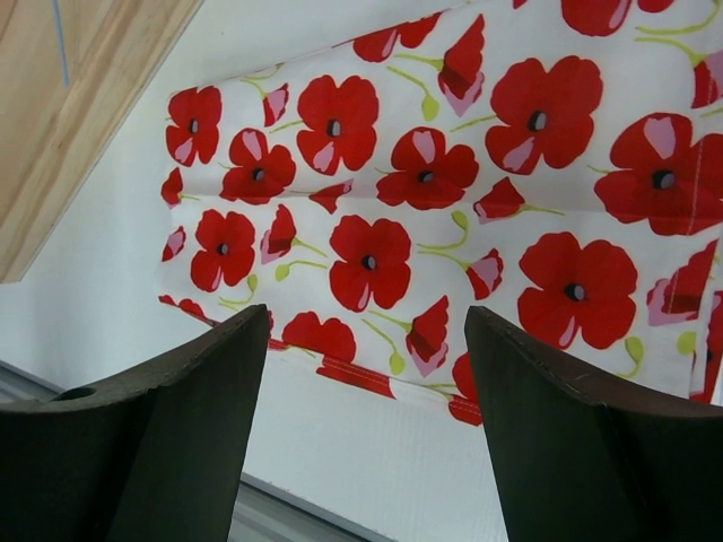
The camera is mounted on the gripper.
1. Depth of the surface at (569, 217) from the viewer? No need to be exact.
~0.24 m.
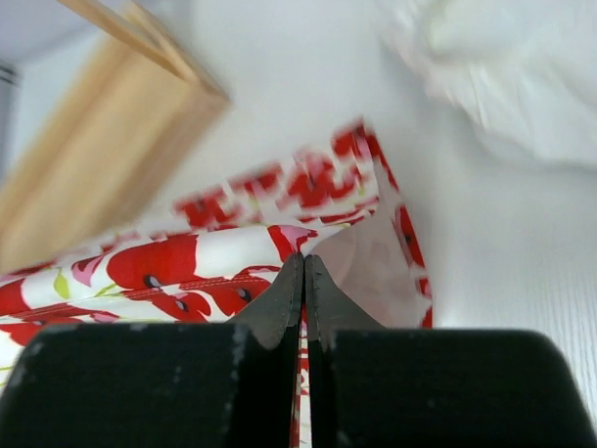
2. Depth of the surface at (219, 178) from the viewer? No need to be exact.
~0.49 m.
